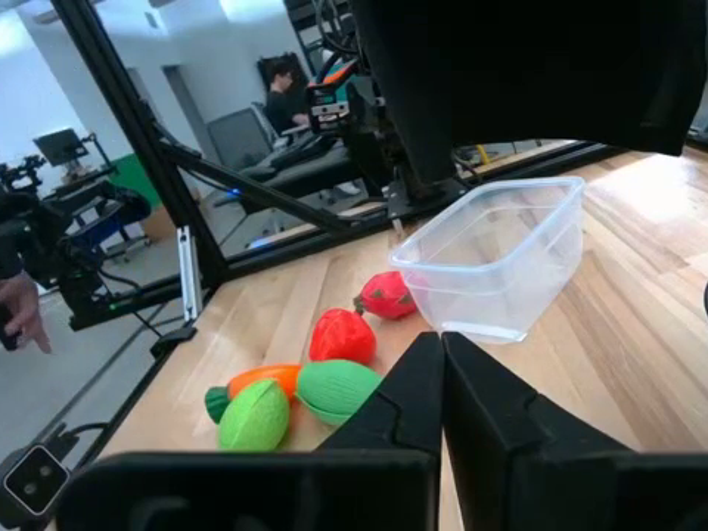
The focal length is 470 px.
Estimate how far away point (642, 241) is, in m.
0.469
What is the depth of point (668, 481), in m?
0.034
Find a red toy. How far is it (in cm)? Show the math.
Position in the image: (385, 300)
Edge pixels: (372, 279), (392, 319)
Size in the image = √((392 − 372)² + (319 − 279)²) = 45 px
Physical size ≈ 4.6 cm
Depth = focal length × physical size ÷ size in the image = 470 × 4.6 ÷ 45 = 48.0 cm
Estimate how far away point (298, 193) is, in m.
1.152
